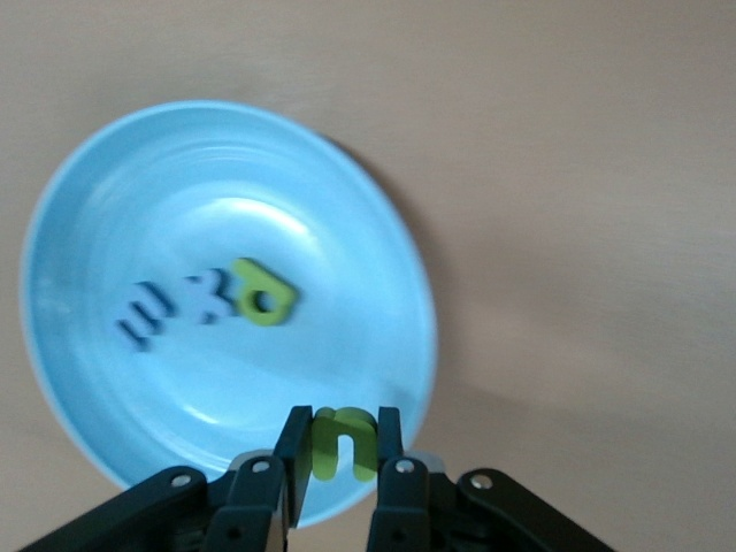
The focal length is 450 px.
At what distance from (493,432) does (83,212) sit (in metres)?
0.22

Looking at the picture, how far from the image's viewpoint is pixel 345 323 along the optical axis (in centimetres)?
20.6

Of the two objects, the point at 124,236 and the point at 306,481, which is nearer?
the point at 306,481

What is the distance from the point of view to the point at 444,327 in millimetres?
205

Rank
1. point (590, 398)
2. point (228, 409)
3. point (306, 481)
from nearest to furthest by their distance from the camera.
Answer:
point (306, 481) < point (590, 398) < point (228, 409)

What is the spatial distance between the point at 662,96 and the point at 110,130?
8.90 inches

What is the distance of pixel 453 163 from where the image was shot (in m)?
0.19

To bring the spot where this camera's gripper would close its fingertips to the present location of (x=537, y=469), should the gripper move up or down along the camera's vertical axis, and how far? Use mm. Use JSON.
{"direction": "down", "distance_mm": 27}

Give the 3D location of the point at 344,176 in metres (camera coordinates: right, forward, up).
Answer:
(-0.011, 0.178, 0.042)

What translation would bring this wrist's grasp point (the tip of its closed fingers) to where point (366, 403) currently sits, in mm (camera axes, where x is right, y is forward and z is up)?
(8, 43, 5)

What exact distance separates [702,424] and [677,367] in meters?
0.03

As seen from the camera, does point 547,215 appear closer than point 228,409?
Yes

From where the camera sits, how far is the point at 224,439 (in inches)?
9.06

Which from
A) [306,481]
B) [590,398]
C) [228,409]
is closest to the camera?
[306,481]

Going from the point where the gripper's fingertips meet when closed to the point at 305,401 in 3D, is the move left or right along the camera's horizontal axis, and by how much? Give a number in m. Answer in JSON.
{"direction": "left", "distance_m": 0.022}

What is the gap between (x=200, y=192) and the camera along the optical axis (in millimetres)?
208

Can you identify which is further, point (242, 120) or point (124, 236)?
point (124, 236)

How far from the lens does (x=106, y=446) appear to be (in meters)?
0.23

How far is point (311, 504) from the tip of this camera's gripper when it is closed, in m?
0.06

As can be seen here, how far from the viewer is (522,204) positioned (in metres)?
0.19

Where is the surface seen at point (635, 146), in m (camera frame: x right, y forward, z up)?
(0.106, 0.177, 0.054)

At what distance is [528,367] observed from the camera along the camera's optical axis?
0.20 m

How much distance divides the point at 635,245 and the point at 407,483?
141 mm

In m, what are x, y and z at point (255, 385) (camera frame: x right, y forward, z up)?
(-0.058, 0.222, -0.052)

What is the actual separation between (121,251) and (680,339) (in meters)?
0.26

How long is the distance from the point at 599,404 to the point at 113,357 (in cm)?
24.1

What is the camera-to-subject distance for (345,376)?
21.0 centimetres
